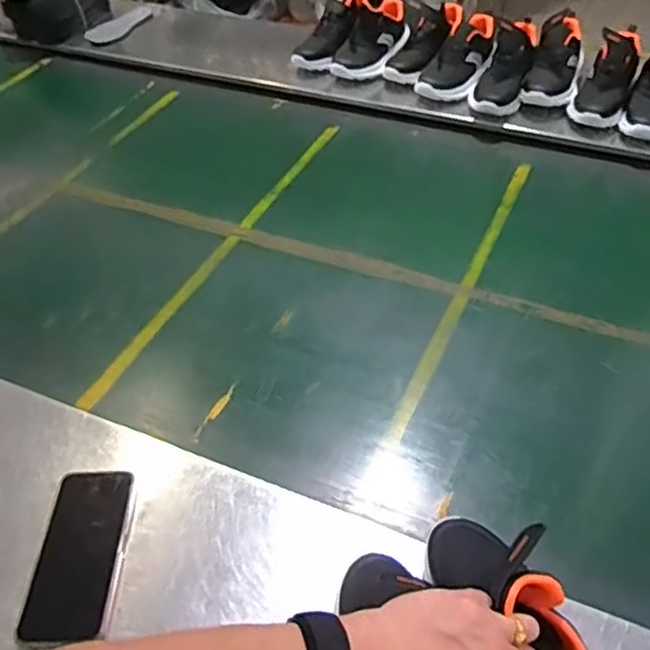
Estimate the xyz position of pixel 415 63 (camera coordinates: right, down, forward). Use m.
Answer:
(0.160, -0.463, 1.134)

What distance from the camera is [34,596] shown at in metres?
0.570

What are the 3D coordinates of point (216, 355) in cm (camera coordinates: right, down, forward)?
(-13.2, 3.7, 78.5)

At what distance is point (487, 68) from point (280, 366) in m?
0.693

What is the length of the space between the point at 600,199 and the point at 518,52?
0.287 meters

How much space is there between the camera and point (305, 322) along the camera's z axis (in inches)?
32.58

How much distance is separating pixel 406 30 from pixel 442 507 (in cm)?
95.1

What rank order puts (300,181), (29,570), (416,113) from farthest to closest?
(416,113), (300,181), (29,570)

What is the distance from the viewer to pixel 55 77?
1.288 m

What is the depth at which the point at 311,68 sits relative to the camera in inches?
47.19

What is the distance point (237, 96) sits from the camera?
1.203 meters

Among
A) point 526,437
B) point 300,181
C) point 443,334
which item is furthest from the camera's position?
point 300,181

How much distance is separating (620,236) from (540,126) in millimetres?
234

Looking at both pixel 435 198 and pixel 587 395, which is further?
pixel 435 198

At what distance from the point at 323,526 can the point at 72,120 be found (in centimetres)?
92.0

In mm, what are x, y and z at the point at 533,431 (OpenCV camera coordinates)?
(229, 117, 702)

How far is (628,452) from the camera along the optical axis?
0.683m

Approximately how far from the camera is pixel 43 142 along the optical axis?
112.6 centimetres

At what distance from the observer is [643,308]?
3.536 feet

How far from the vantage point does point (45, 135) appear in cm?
114.6

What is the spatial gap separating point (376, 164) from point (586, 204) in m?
0.379

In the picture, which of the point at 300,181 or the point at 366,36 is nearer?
the point at 300,181

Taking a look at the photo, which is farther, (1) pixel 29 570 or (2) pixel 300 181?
(2) pixel 300 181
